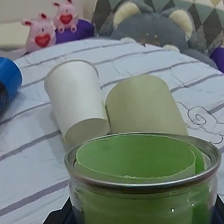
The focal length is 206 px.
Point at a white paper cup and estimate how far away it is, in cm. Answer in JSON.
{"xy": [78, 102], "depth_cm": 20.4}
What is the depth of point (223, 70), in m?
0.76
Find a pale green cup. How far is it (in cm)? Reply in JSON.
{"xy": [143, 105], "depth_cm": 19.3}
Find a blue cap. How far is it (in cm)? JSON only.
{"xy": [3, 74], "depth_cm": 22.3}
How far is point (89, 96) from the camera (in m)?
0.21
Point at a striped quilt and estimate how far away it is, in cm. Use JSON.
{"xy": [21, 185], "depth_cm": 18.5}
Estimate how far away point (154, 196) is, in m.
0.07
